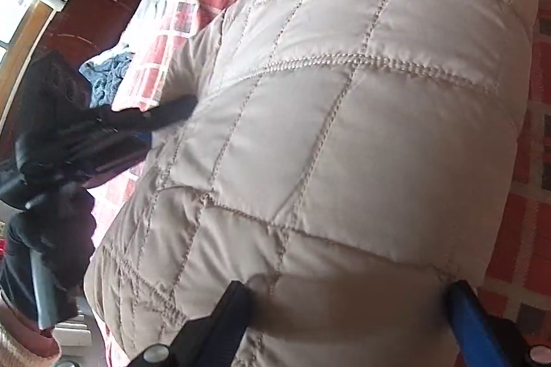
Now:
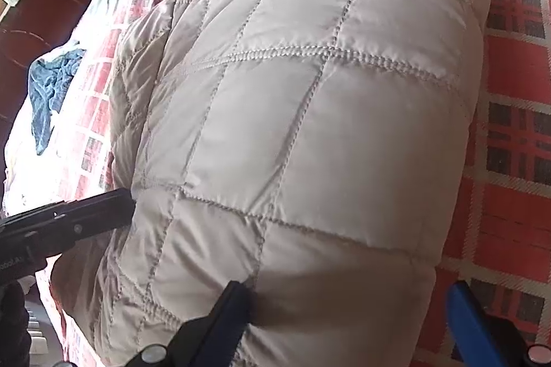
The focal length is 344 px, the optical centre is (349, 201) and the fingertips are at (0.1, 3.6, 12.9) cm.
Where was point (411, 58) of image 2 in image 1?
[445, 63]
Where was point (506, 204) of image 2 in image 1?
out of view
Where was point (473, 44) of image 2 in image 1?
[516, 48]
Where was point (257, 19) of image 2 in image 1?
[291, 29]
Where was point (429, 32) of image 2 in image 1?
[465, 35]
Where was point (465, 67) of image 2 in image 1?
[506, 73]
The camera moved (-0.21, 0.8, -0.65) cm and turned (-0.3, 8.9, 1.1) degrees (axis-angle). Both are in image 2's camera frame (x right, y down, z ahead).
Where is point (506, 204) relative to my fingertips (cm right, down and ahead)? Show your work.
In image 1: out of view, so can't triangulate
Estimated depth ≈ 17.1 cm
Right of the camera ≈ 8.4 cm
Down from the camera ≈ 0.2 cm
From the fingertips = (right, down, depth) - fingertips = (8.4, 0.2, 17.1) - (0.1, 3.6, 12.9) = (8.3, -3.4, 4.2) cm
Between the fingers? no
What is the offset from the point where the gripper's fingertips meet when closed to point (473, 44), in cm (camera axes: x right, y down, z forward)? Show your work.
In image 1: (516, 48)
Lens distortion: too large to triangulate
Estimated depth ≈ 13.5 cm
Right of the camera ≈ 5.6 cm
Down from the camera ≈ -7.0 cm
From the fingertips = (right, down, depth) - fingertips = (5.6, -7.0, 13.5) - (0.1, 3.6, 12.9) = (5.5, -10.6, 0.6) cm
Between the fingers? no
